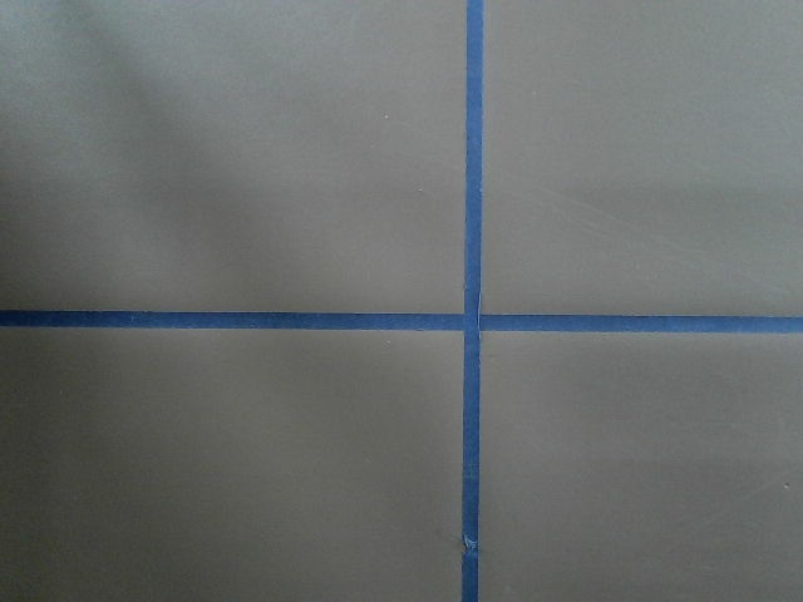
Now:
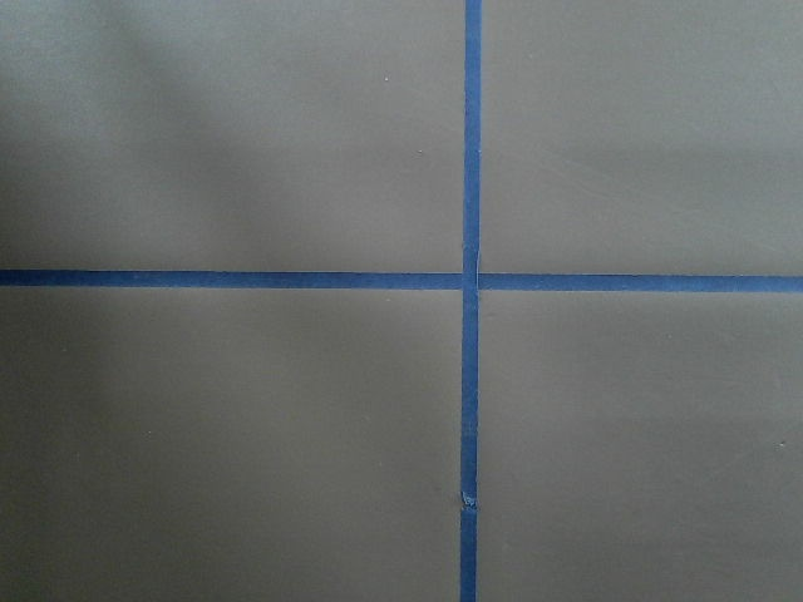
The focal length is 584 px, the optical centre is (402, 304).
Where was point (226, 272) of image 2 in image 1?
[224, 313]
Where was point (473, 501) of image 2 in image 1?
[475, 543]
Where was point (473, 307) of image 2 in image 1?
[475, 348]
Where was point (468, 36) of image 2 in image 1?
[469, 73]
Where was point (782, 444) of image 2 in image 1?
[786, 486]
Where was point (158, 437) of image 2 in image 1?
[157, 479]
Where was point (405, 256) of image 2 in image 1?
[406, 297]
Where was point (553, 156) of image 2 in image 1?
[556, 195]
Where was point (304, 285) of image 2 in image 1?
[303, 326]
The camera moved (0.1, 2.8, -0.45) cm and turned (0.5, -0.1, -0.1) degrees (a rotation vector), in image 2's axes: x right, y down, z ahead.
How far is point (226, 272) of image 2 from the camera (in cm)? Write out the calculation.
In image 1: (224, 313)
Lens distortion: small
Corrected for the turn = (224, 313) rotated by (-0.5, 0.1, 0.1) degrees = (225, 318)
Disparity in y = 318 - 272 = 46 px
Pixels from centre = 318 - 304 = 14 px
Depth = (focal length * move down - pixels from centre * move ahead) / disparity = (584 * 2.8 - 14 * (-0.45)) / 46 = (1635.2 - (-6.3)) / 46 = 1641.5 / 46 = 35.7 cm
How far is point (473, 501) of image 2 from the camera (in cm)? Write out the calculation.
In image 1: (475, 543)
Lens distortion: small
Corrected for the turn = (475, 543) rotated by (-0.5, 0.1, 0.1) degrees = (476, 549)
Disparity in y = 549 - 501 = 48 px
Pixels from centre = 549 - 304 = 245 px
Depth = (focal length * move down - pixels from centre * move ahead) / disparity = (584 * 2.8 - 245 * (-0.45)) / 48 = (1635.2 - (-110.25)) / 48 = 1745.45 / 48 = 36.4 cm
